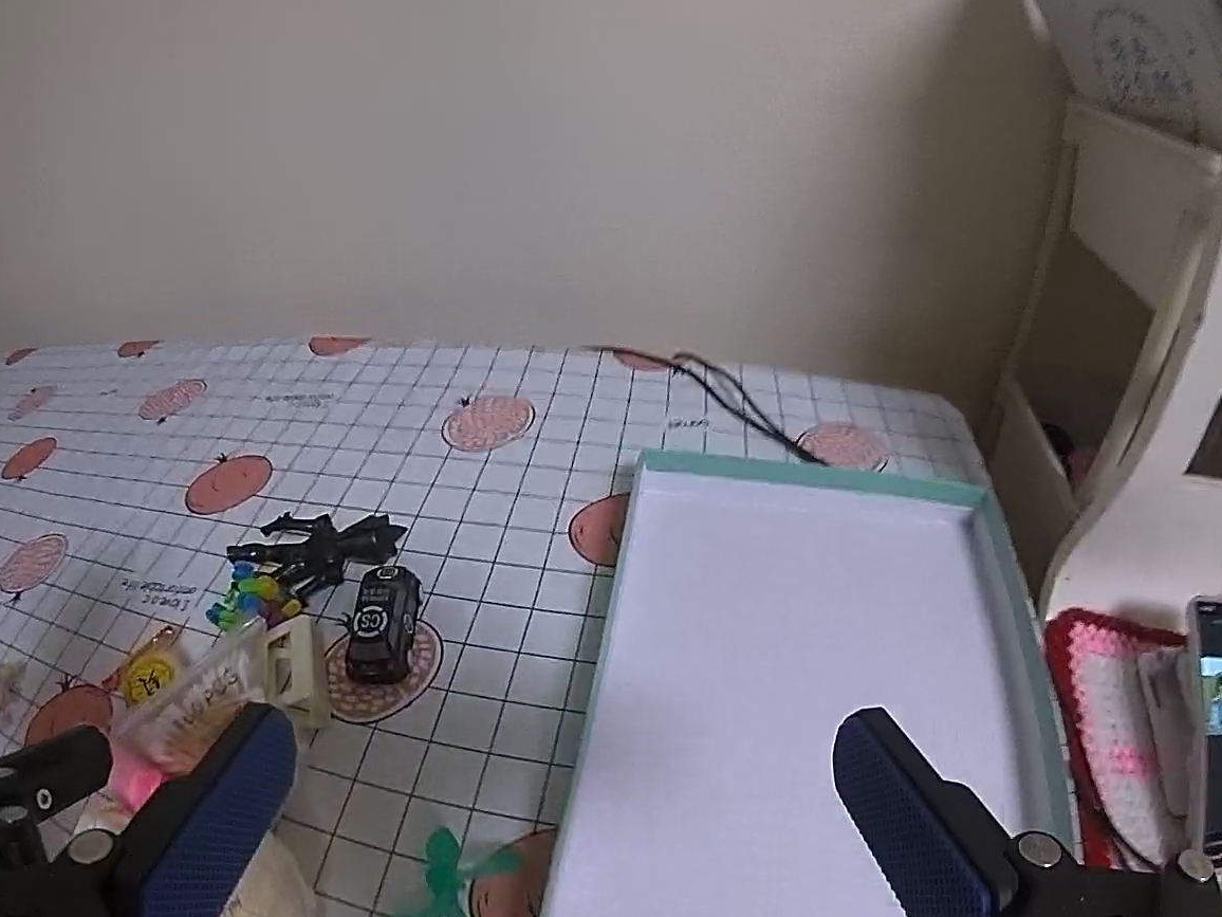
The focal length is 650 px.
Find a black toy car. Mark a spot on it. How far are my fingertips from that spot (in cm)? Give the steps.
Where the fingertips would meet: at (565, 698), depth ≈ 12.9 cm
Black toy car: at (386, 610), depth ≈ 31.5 cm
Forward = object depth - fingertip depth = 31.5 - 12.9 = 18.6 cm
Right of the fingertips ≈ -8.8 cm
Down from the fingertips ≈ 0.9 cm
Distance = √(forward² + right² + down²) = √(18.6² + (-8.8)² + 0.9²) = 20.6 cm
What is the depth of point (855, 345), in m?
0.547
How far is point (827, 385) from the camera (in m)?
0.494
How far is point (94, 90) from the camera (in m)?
0.487
